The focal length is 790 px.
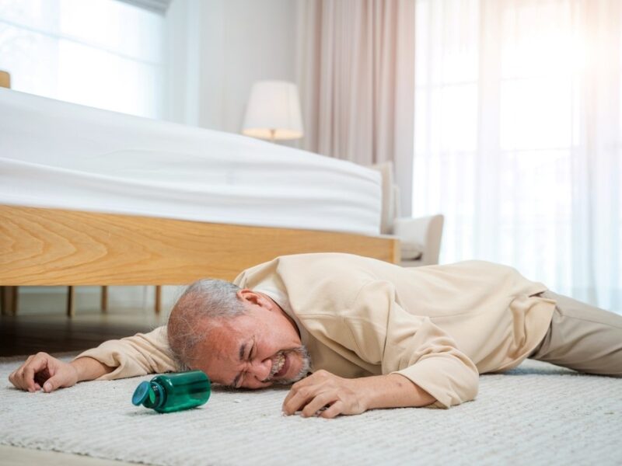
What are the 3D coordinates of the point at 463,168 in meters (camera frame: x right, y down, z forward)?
(0.92, -0.39, 4.78)

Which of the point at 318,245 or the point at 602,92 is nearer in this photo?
the point at 318,245

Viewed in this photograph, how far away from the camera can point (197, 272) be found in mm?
2080

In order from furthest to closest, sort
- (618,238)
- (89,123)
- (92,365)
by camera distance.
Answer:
(618,238) > (89,123) > (92,365)

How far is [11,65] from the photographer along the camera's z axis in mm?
3713

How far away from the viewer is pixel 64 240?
1.77 m

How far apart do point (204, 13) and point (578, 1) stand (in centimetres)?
217

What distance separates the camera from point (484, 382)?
1.55 meters

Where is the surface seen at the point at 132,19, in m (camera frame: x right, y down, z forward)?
(-0.99, -1.19, 4.40)

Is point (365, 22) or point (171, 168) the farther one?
point (365, 22)

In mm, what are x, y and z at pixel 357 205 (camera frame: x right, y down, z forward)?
(153, -92, 2631)

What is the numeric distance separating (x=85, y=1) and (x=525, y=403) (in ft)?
11.6

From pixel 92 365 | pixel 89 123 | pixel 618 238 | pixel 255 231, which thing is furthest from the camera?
pixel 618 238

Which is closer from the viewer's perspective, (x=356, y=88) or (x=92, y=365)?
(x=92, y=365)

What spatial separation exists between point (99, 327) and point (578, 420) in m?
2.15

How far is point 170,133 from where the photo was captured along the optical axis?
81.7 inches

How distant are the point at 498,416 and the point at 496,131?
372 cm

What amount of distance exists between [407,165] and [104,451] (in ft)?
13.6

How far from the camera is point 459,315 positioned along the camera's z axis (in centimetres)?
153

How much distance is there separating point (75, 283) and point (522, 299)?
976mm

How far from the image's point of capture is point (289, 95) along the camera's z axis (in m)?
4.62

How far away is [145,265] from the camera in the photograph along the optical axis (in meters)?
1.95

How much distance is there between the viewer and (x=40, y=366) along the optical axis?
54.2 inches
